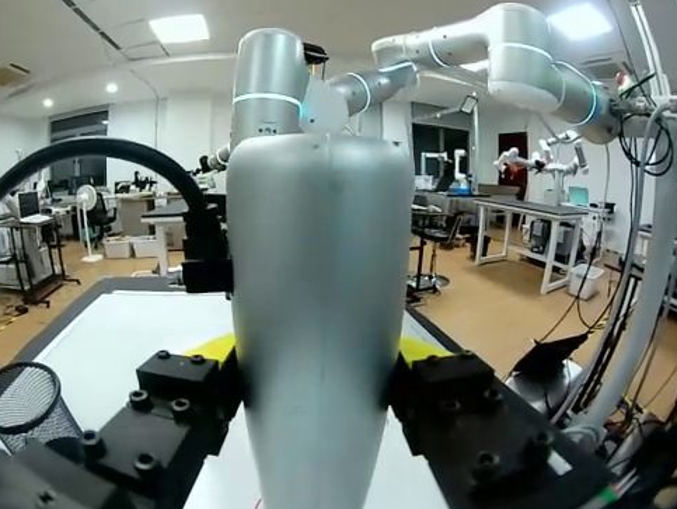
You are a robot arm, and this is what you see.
Input: Quick check: how far is the probe at <317, 321> from point <489, 51>? Answer in centimetres. A rough figure will do. Answer in a sentence.
Output: From the probe at <317, 321> to point <489, 51> it is 54 centimeters.
Input: Report the depth value at the probe at <317, 321>. Answer in centimetres. A rough figure will do. Answer in a sentence.
Output: From the viewpoint of this photo, the probe at <317, 321> is 7 centimeters away.
Input: Pick the nearer of point <157, 4> and point <489, 51>. Answer in a sentence.
Output: From the camera's viewpoint, the closer of point <157, 4> and point <489, 51> is point <489, 51>.
Input: Straight-line distance, point <442, 24> to point <157, 4>? Answer in centimetres. A rough figure will do. Answer in a sentence.
Output: Point <157, 4> lies at a distance from point <442, 24> of about 288 centimeters.
